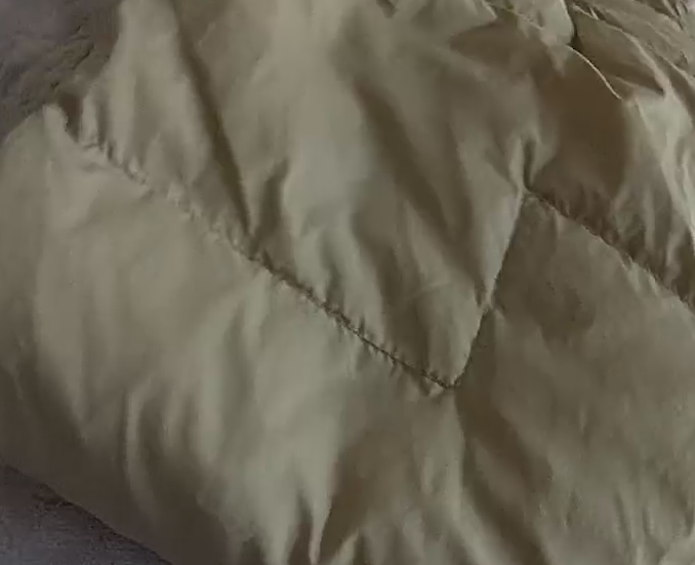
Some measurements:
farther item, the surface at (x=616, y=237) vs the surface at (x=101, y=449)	The surface at (x=616, y=237).
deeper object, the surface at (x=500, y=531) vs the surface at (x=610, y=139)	The surface at (x=610, y=139).
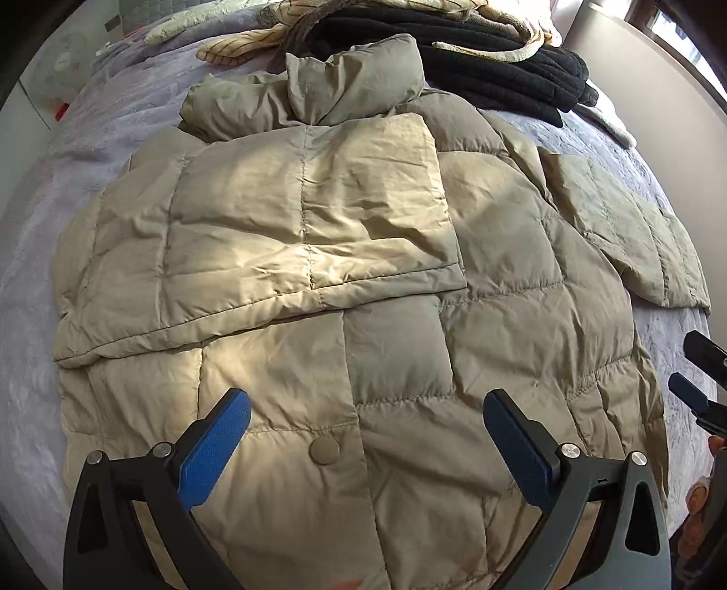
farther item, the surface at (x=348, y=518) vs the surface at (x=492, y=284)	The surface at (x=492, y=284).
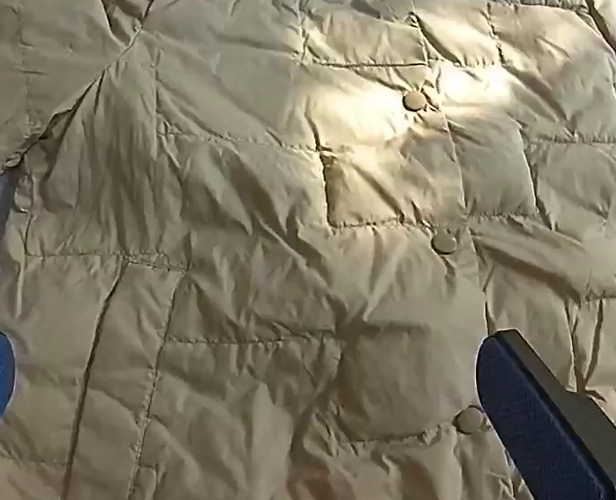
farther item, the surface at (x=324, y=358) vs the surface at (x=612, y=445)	The surface at (x=324, y=358).
